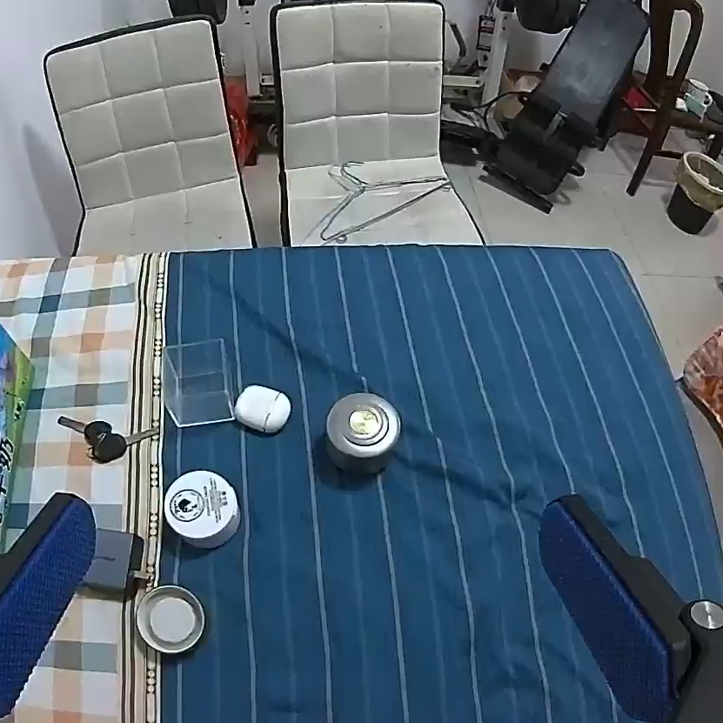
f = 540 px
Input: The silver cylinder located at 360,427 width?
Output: 0.066 meters
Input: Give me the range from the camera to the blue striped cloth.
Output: 0.391 meters
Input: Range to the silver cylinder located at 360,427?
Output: 0.478 meters
